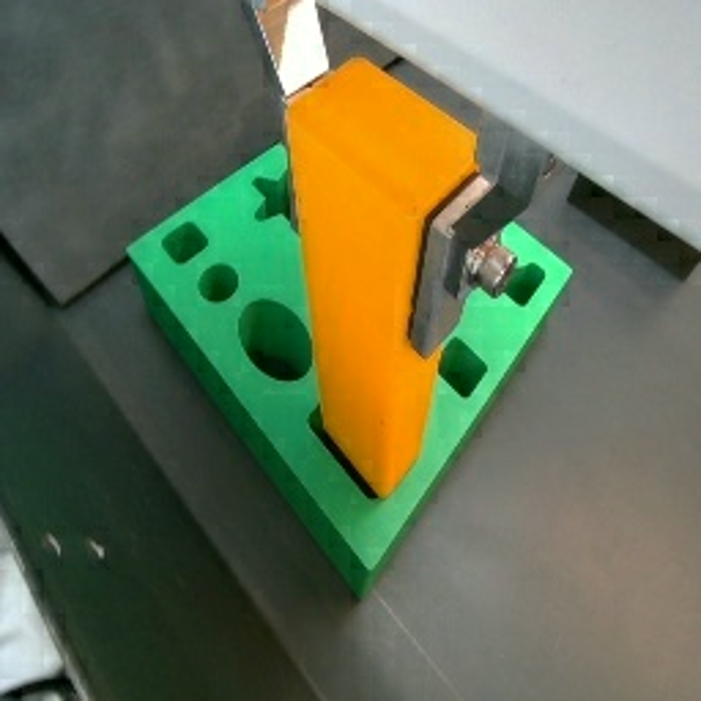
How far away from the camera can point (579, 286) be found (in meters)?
0.385

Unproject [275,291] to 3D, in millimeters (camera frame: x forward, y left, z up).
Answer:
(292, 46, 32)

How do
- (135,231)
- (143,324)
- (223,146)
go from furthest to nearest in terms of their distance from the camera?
(223,146) > (135,231) > (143,324)

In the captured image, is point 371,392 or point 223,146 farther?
point 223,146

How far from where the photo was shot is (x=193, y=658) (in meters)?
0.151

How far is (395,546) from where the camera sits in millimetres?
254

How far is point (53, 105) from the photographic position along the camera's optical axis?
1.056ft

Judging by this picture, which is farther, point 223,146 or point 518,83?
point 223,146

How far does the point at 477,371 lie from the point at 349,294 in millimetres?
165

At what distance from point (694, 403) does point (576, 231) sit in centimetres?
15.4

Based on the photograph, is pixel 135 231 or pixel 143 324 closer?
pixel 143 324

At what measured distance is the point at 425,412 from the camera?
0.657 feet

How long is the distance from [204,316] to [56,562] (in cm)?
16.7

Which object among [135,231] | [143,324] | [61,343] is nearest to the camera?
[61,343]

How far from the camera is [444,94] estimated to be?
0.509 meters

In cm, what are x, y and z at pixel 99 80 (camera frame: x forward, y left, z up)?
(34.0, 19.4, 16.4)

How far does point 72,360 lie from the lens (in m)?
0.290

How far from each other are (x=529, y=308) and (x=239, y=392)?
203mm

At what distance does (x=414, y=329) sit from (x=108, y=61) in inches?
13.48

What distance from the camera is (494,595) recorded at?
0.856 ft

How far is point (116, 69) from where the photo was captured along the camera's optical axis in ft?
1.137

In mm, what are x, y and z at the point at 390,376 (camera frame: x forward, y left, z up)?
(155, -17, -6)

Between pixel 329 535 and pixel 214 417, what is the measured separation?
11.3 centimetres
